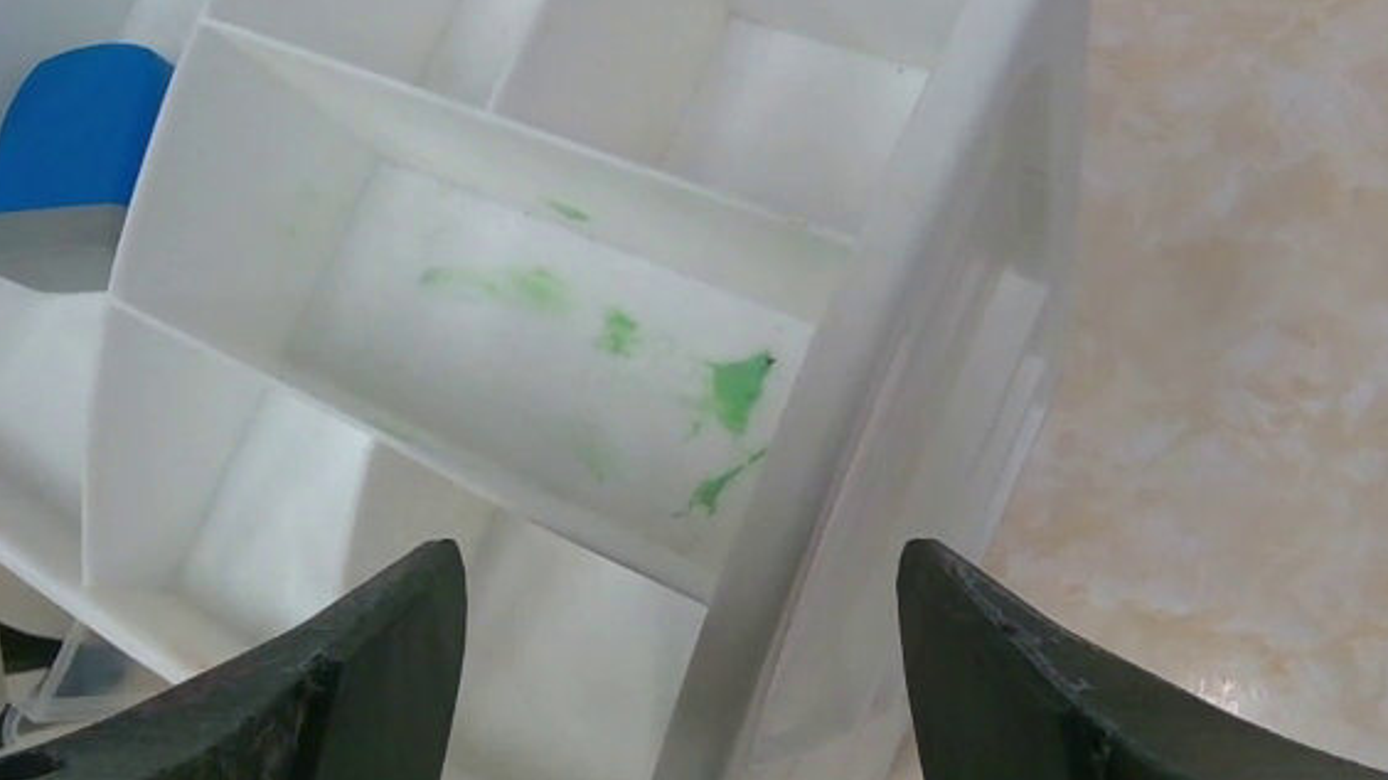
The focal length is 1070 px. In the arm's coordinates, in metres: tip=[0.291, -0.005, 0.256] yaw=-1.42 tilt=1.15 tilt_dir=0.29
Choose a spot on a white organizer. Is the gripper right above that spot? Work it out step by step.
White organizer: at (582, 296)
Where the gripper would land: (681, 562)
Offset right in the image: about -0.032 m
Offset up in the image: about 0.056 m
Image right, in the arm's axes = (cos(yaw), sin(yaw)) = (cos(-1.42), sin(-1.42)) = (0.150, -0.989)
Image up, in the arm's axes = (-sin(yaw), cos(yaw)) = (0.989, 0.150)
Move = offset right * image right + offset up * image up = -0.032 * (0.150, -0.989) + 0.056 * (0.989, 0.150) = (0.051, 0.040) m
Target = tip + move = (0.291, -0.005) + (0.051, 0.040) = (0.342, 0.035) m
Length of the move = sqrt(0.051^2 + 0.040^2) = 0.065 m
Lined up (within 0.02 m)? 0.065 >= 0.02, so no
